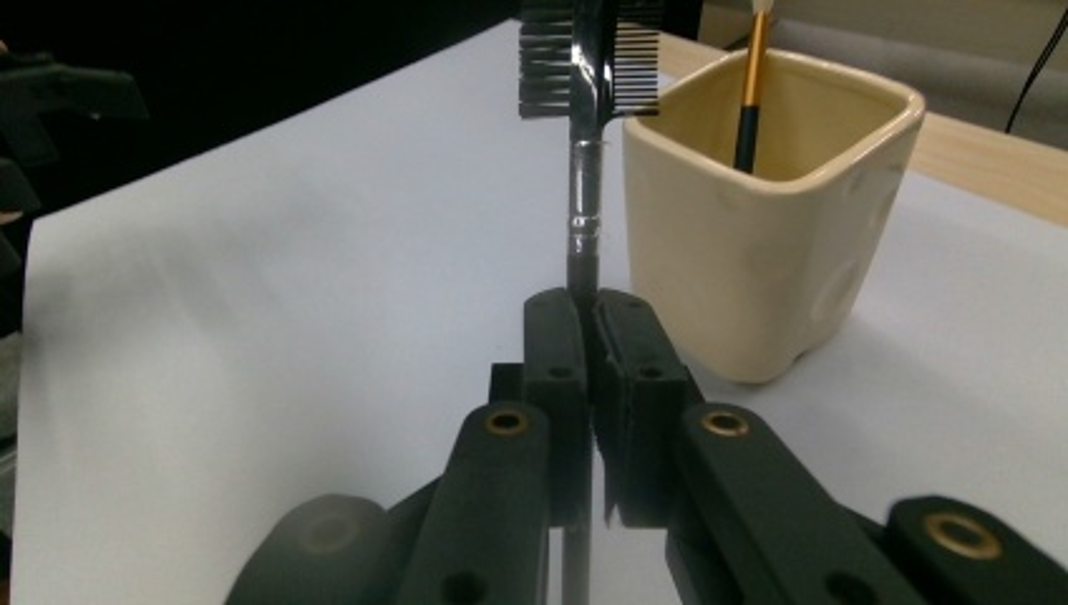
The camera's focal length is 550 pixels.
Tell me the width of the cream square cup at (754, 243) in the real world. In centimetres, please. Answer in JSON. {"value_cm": 10.4}
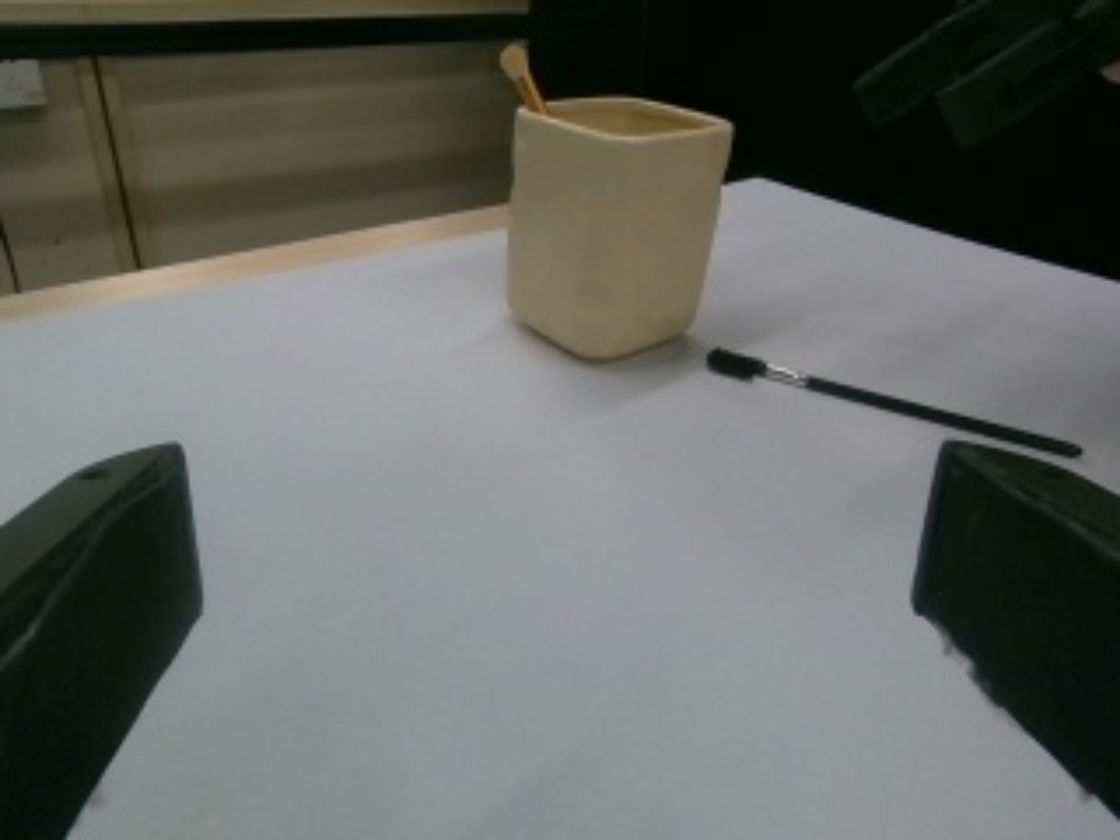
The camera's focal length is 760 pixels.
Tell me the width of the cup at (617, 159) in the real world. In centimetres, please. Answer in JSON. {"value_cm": 9.7}
